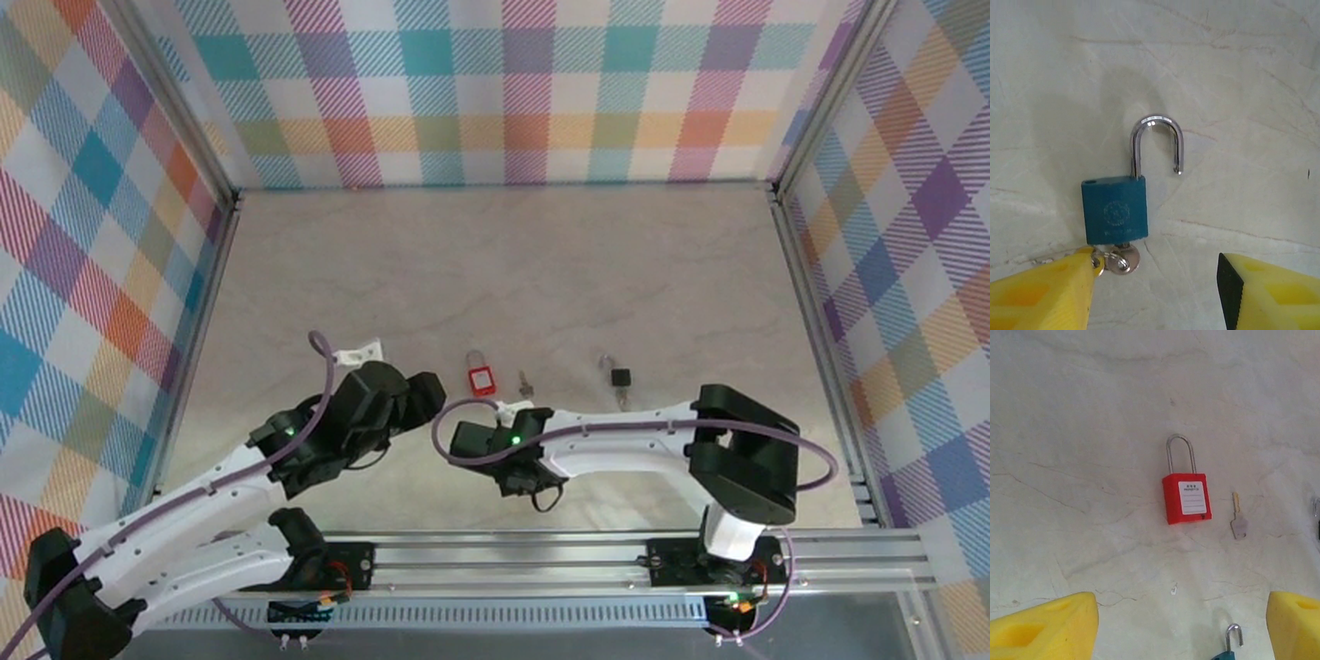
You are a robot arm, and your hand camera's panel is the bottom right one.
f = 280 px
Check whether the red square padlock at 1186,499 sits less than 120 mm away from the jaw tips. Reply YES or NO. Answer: NO
